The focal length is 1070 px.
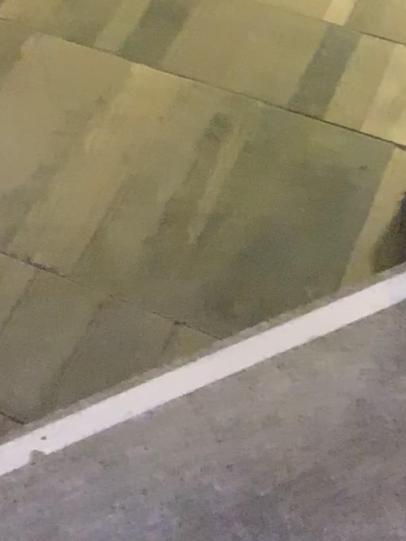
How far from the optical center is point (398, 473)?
1.63 meters

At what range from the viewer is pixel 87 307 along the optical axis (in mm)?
2120

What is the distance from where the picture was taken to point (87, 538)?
66.6 inches

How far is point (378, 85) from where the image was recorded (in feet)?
8.02

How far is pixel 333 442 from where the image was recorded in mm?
1781

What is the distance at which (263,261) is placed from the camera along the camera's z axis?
218cm

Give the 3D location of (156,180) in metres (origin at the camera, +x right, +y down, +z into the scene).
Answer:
(-0.10, -0.19, 2.29)

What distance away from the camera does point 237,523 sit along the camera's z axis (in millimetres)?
1616

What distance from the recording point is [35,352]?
6.77 ft

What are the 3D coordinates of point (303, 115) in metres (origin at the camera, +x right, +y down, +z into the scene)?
(0.23, -0.35, 2.40)

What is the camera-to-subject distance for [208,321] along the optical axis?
2.11 m
